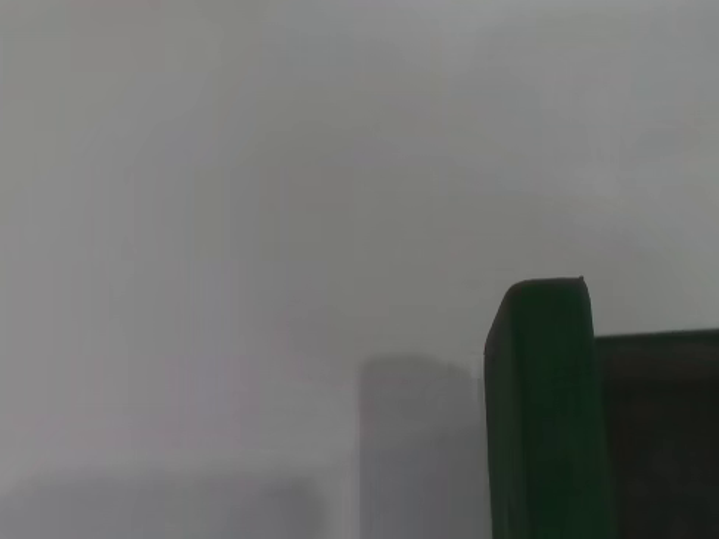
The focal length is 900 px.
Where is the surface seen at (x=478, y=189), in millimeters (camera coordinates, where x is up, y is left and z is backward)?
(25, -38, -284)

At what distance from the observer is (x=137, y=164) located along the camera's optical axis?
11.64 inches

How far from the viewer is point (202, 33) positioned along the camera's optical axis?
31.2 centimetres

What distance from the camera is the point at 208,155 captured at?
0.295m

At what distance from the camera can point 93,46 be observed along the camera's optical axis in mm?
314

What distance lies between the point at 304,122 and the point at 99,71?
0.249ft

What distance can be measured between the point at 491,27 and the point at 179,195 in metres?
0.120

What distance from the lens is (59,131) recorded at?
30.3 centimetres

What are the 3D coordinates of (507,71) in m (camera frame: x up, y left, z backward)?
(0.066, -0.049, -0.298)

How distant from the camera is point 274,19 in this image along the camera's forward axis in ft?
1.022

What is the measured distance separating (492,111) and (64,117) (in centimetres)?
14.5

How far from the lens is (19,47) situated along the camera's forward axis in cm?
31.6

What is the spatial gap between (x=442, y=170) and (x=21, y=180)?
13.9cm

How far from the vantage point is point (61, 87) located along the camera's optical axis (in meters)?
0.309

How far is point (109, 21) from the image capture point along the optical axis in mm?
317

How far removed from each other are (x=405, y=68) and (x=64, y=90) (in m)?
0.118

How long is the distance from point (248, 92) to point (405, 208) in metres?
0.069

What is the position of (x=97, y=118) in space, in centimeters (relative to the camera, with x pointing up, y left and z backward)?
(5.1, 8.9, -30.3)
